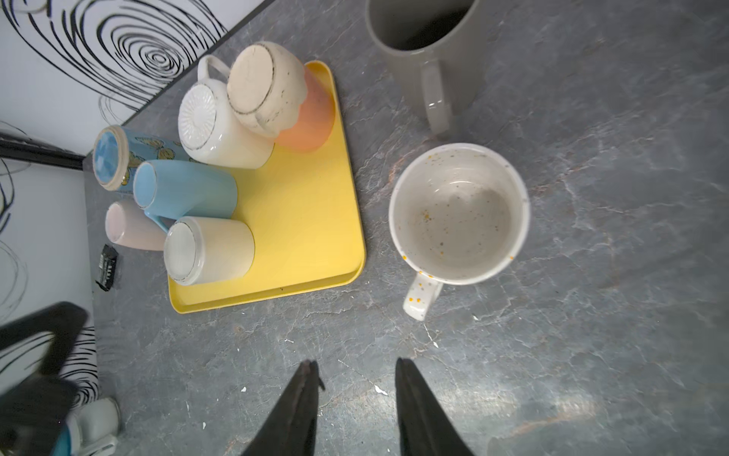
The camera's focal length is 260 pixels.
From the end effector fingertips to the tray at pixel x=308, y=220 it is twenty-six centimetres.
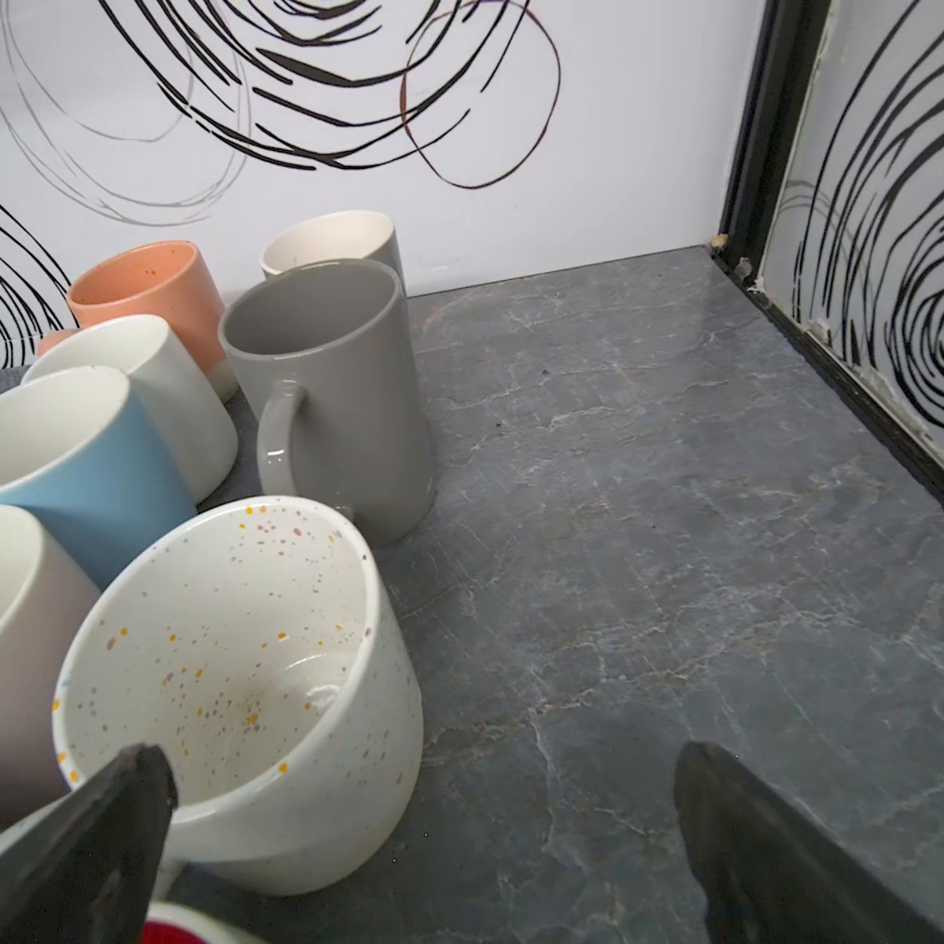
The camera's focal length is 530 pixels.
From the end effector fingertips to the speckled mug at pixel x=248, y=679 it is fifteen centimetres.
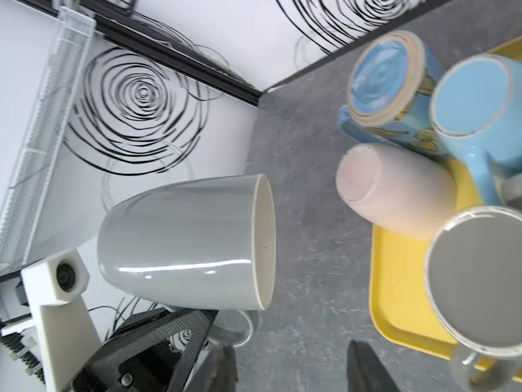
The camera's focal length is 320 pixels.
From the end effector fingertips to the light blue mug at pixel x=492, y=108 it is nineteen centimetres.
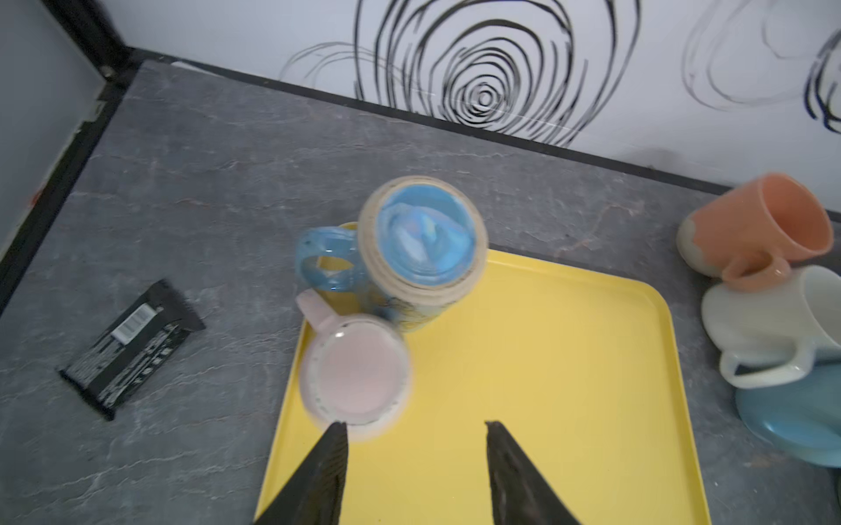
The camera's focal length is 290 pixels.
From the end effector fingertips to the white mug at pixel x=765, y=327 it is forty centimetres.
